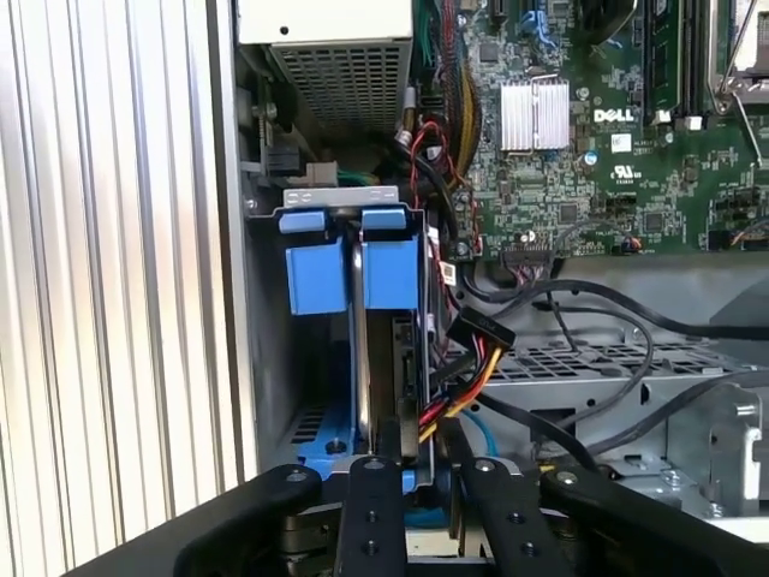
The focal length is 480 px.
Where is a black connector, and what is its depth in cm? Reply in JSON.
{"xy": [471, 323], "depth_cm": 18.3}
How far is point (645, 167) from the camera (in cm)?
31.5
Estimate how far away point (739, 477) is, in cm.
18.9
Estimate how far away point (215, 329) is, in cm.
34.8
